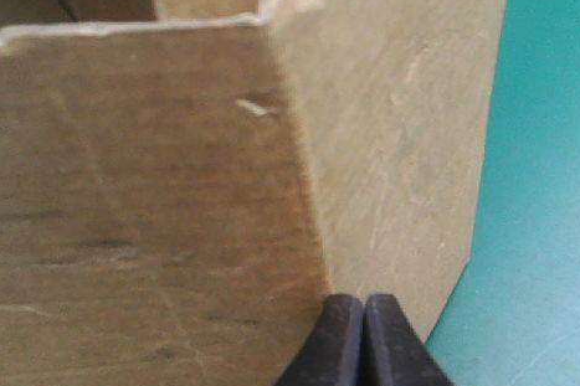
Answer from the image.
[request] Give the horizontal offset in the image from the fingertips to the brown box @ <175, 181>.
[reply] 2.9 centimeters to the left
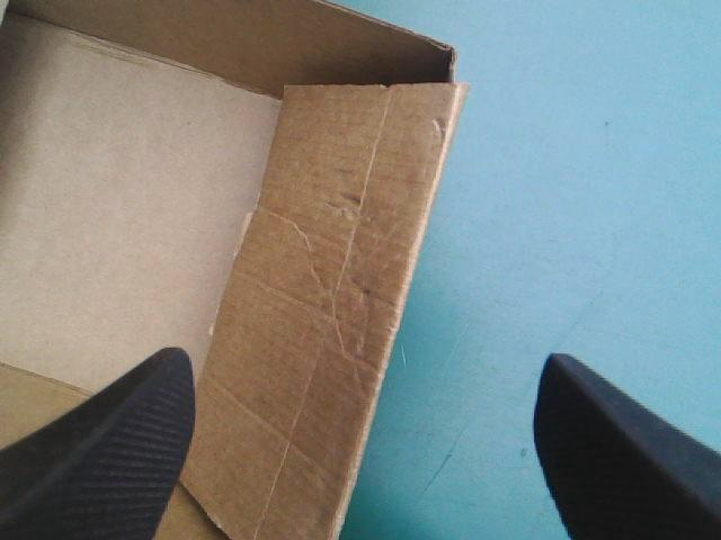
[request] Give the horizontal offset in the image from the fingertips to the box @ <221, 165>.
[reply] 7.3 centimeters to the left
